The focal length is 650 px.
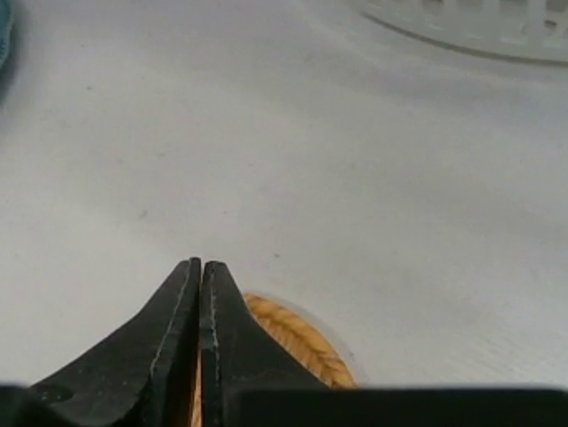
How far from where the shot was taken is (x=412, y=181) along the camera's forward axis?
0.373 m

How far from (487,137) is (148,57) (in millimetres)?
247

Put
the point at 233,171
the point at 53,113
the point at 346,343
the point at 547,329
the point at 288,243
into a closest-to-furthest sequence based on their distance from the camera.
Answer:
the point at 547,329 → the point at 346,343 → the point at 288,243 → the point at 233,171 → the point at 53,113

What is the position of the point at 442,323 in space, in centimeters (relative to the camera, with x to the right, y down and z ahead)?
(8.0, 5.5, 33.8)

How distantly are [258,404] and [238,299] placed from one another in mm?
85

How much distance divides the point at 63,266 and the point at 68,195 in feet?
0.175

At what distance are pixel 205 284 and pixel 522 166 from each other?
27.3 centimetres

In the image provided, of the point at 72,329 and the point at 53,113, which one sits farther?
the point at 53,113

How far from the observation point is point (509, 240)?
345mm

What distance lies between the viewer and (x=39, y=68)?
19.90 inches

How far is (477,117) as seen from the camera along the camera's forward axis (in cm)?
37.8

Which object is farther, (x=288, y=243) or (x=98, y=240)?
(x=98, y=240)

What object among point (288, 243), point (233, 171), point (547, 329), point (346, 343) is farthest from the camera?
point (233, 171)

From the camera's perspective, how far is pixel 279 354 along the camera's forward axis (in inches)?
3.67

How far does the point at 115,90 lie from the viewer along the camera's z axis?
471 mm

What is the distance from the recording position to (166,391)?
0.259 ft

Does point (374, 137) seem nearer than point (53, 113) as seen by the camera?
Yes

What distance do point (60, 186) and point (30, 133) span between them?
0.202ft

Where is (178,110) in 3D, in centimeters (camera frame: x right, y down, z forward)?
(-7.3, -7.1, 44.5)

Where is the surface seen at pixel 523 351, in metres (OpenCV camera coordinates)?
(0.114, 0.066, 0.322)

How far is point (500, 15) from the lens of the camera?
1.127 feet

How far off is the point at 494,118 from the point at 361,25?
0.110 meters

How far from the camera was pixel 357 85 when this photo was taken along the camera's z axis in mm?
410
